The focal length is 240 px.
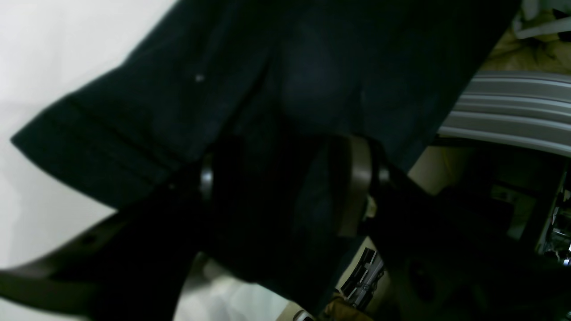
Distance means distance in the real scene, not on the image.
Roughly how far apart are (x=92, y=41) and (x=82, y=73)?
0.014 metres

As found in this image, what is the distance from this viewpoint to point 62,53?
0.328 ft

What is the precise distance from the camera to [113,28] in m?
0.107

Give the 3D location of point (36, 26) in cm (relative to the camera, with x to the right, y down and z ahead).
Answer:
(-10.1, -5.5, 9.4)

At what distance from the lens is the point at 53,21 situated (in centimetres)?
9.6

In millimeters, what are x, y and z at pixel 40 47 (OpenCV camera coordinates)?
(-102, -47, 96)

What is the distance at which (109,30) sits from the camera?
0.349 feet

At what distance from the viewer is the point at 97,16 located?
0.339 ft

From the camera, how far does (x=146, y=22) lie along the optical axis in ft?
0.364

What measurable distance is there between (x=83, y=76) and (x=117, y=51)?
1.8 cm

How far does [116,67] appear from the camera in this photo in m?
0.102

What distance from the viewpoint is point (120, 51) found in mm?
107
